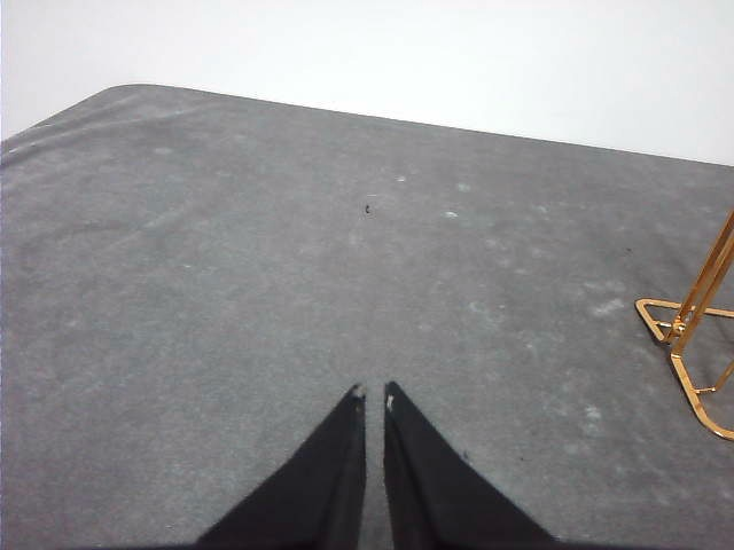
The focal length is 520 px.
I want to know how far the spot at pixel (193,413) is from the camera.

Close to 258mm.

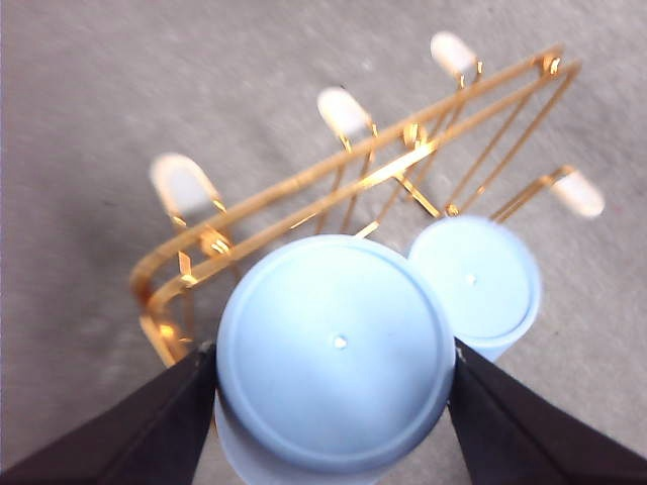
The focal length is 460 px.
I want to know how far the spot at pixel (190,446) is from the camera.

Close to 103mm.

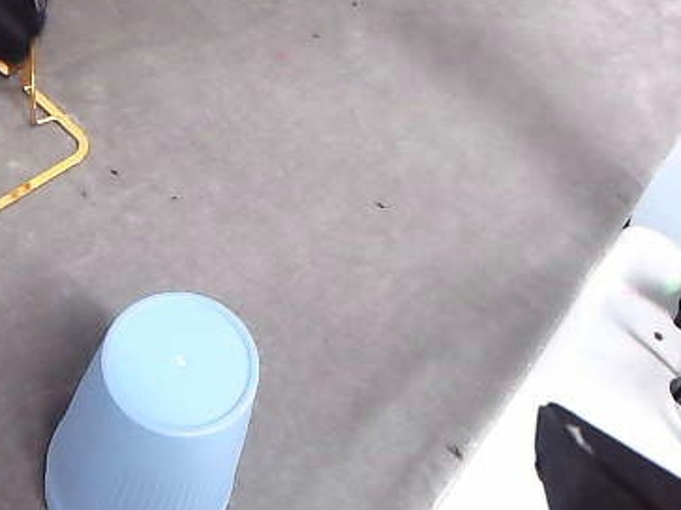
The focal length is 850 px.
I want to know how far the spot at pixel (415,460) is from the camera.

Close to 450mm.

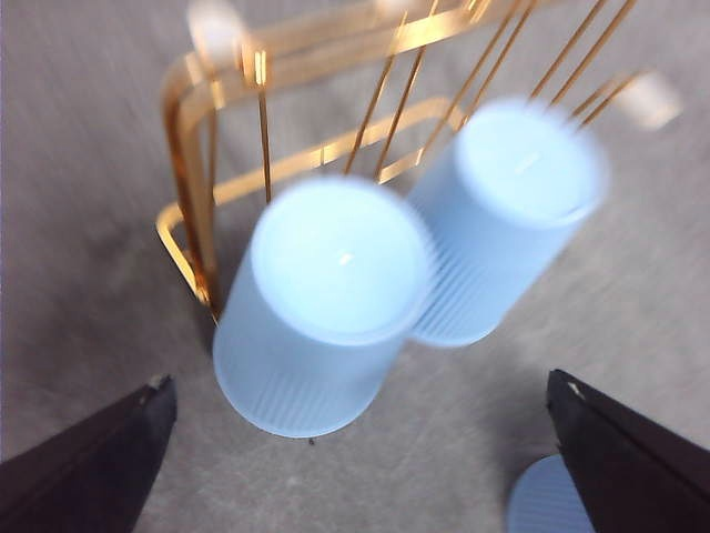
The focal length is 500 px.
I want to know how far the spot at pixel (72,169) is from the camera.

Close to 308mm.

